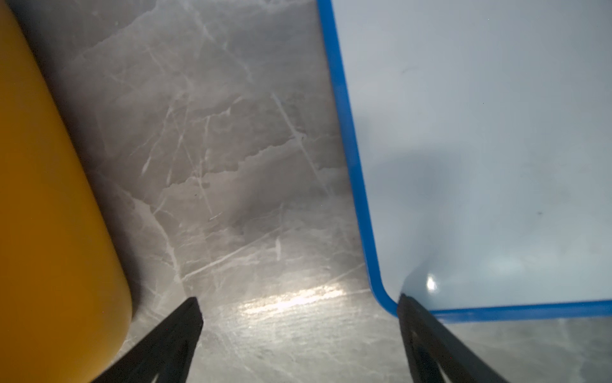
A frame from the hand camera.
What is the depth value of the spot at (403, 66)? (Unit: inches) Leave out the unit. 3
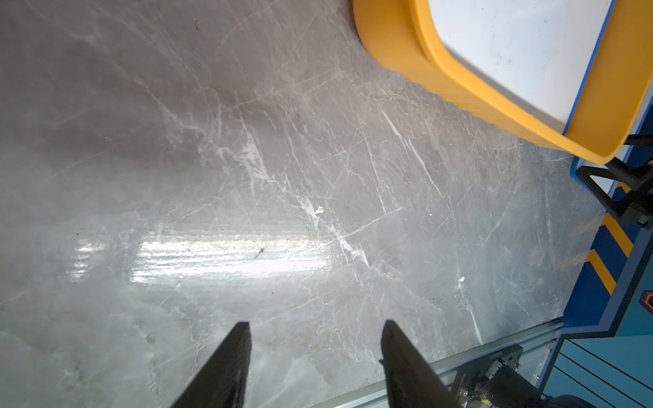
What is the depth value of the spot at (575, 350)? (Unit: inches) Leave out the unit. 24
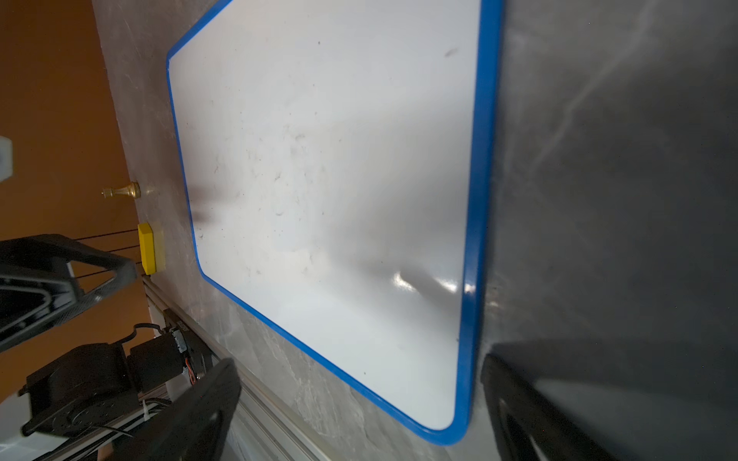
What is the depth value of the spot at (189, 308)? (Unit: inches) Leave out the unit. 15
